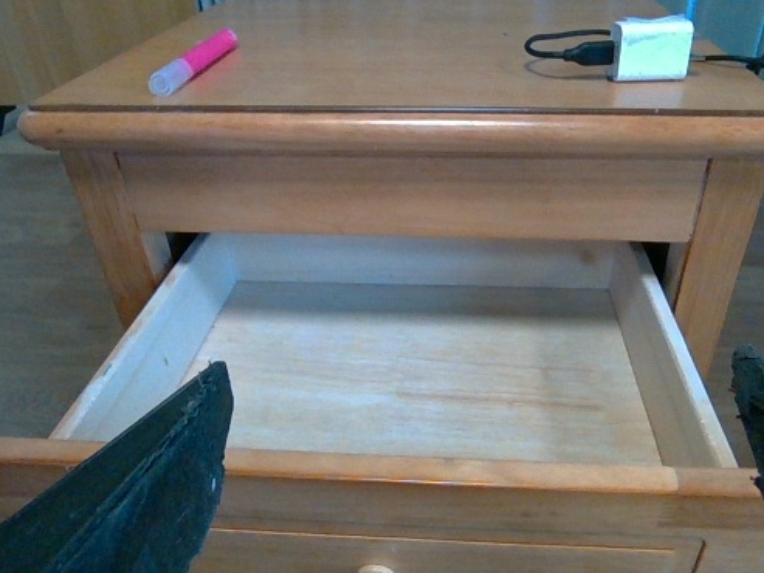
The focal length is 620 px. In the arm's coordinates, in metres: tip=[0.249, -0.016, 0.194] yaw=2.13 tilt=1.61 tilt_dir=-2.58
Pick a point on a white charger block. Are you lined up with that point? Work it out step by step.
White charger block: at (651, 47)
Where the gripper would land if lowered straight down: below the picture
Gap right in the picture ~ 0.133 m
Gap up in the picture ~ 0.320 m
Picture right, in the arm's axes = (cos(yaw), sin(yaw)) = (cos(2.13), sin(2.13)) = (-0.531, 0.848)
Picture up, in the arm's axes = (-sin(yaw), cos(yaw)) = (-0.848, -0.531)
Move = gap right * picture right + gap up * picture up = 0.133 * (-0.531, 0.848) + 0.320 * (-0.848, -0.531) = (-0.342, -0.057) m
New position = tip + move = (0.249, -0.016) + (-0.342, -0.057) = (-0.093, -0.073) m
Length of the move = sqrt((-0.342)**2 + (-0.057)**2) = 0.347 m
Lined up (within 0.02 m)? 0.347 >= 0.02, so no
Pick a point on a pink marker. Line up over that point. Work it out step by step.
Pink marker: at (192, 64)
Where the gripper would land if lowered straight down: below the picture
Gap right in the picture ~ -0.169 m
Gap up in the picture ~ 0.354 m
Picture right, in the arm's axes = (cos(yaw), sin(yaw)) = (cos(2.13), sin(2.13)) = (-0.531, 0.848)
Picture up, in the arm's axes = (-sin(yaw), cos(yaw)) = (-0.848, -0.531)
Move = gap right * picture right + gap up * picture up = -0.169 * (-0.531, 0.848) + 0.354 * (-0.848, -0.531) = (-0.210, -0.331) m
New position = tip + move = (0.249, -0.016) + (-0.210, -0.331) = (0.039, -0.347) m
Length of the move = sqrt((-0.210)**2 + (-0.331)**2) = 0.392 m
Lined up to begin with (within 0.02 m)? 0.392 >= 0.02, so no
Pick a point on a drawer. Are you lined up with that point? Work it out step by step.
Drawer: at (394, 373)
Where the gripper would land if lowered straight down: below the picture
Gap right in the picture ~ -0.039 m
Gap up in the picture ~ 0.278 m
Picture right, in the arm's axes = (cos(yaw), sin(yaw)) = (cos(2.13), sin(2.13)) = (-0.531, 0.848)
Picture up, in the arm's axes = (-sin(yaw), cos(yaw)) = (-0.848, -0.531)
Move = gap right * picture right + gap up * picture up = -0.039 * (-0.531, 0.848) + 0.278 * (-0.848, -0.531) = (-0.215, -0.181) m
New position = tip + move = (0.249, -0.016) + (-0.215, -0.181) = (0.034, -0.197) m
Length of the move = sqrt((-0.215)**2 + (-0.181)**2) = 0.281 m
Lined up (within 0.02 m)? 0.281 >= 0.02, so no
